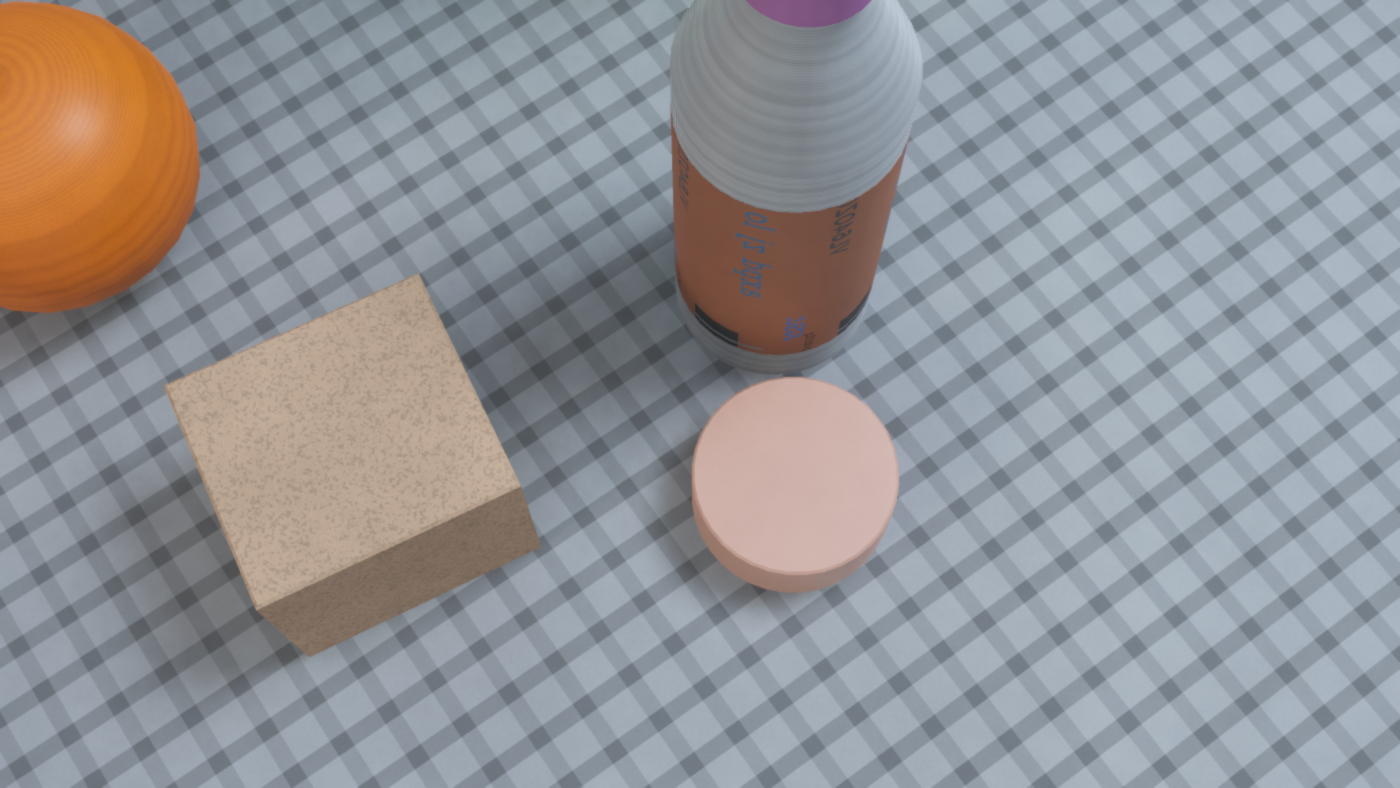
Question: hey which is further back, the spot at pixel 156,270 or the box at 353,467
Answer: spot at pixel 156,270

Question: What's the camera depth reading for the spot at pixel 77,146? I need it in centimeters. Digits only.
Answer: 40.0

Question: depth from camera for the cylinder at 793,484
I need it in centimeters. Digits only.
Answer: 42.0

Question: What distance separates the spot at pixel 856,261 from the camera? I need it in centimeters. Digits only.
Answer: 39.7

